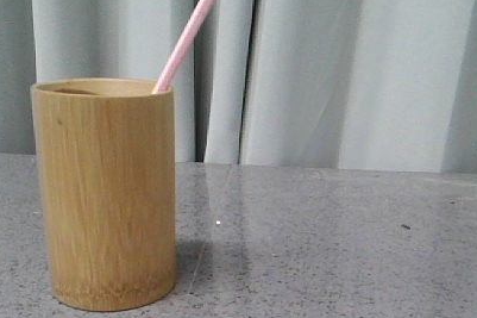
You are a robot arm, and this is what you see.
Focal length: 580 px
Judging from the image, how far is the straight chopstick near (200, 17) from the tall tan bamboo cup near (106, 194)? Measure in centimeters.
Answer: My estimate is 12.0 centimeters.
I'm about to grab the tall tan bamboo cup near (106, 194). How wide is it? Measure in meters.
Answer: Best guess: 0.076 meters.
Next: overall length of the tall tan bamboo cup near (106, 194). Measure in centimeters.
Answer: That's around 14.8 centimeters.
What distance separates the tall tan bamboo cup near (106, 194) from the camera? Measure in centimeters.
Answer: About 32.4 centimeters.
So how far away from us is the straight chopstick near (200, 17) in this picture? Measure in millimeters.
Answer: Roughly 350 millimeters from the viewpoint.
